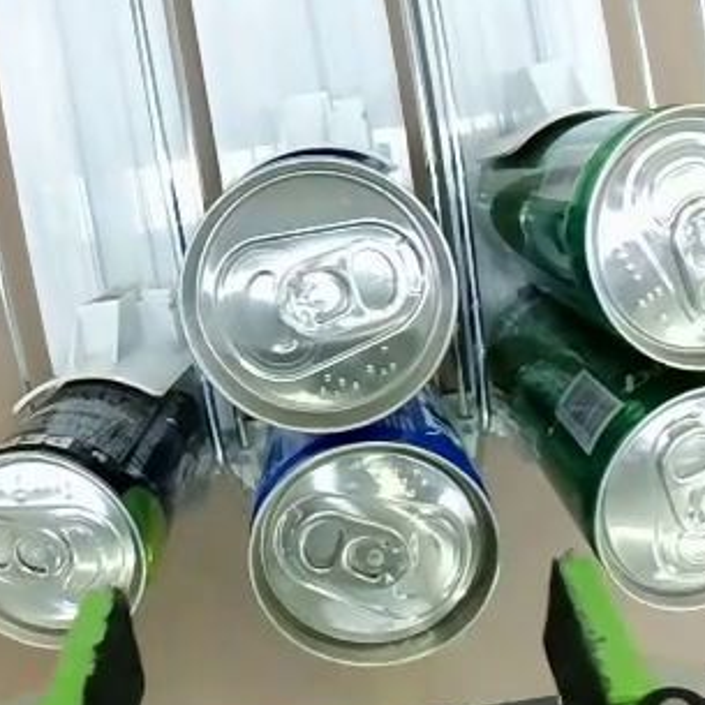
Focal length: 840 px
Would moving the gripper rightward in the image take it from the blue can at (373,558) toward the green can at (664,223)?
1. yes
2. no
1
Someone named the side of the blue can at (373,558) that the green can at (664,223) is on and got it right. Which side did they name, left or right?
1. right
2. left
1
With y measured upward from the image's bottom edge, which of the blue can at (373,558) or the green can at (664,223) comes first when sorting by y descending?
1. the blue can
2. the green can
2
